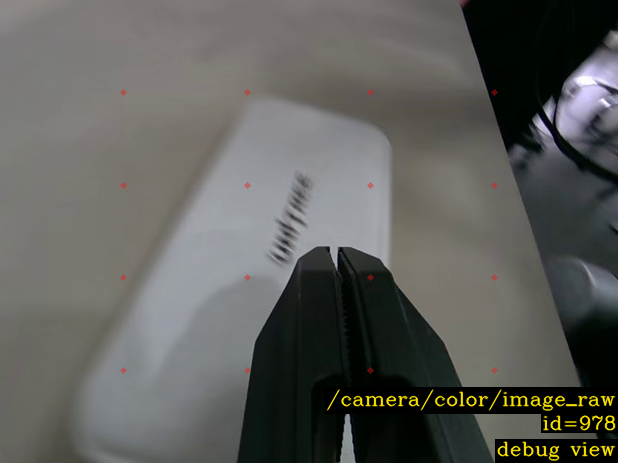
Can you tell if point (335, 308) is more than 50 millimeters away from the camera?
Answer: yep
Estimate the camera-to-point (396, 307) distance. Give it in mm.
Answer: about 69 millimeters
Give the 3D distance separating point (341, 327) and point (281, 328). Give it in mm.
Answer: about 10 millimeters
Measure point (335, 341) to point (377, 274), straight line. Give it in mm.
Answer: about 19 millimeters
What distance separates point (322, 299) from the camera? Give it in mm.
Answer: about 69 millimeters
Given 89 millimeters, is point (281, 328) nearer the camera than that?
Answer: yep
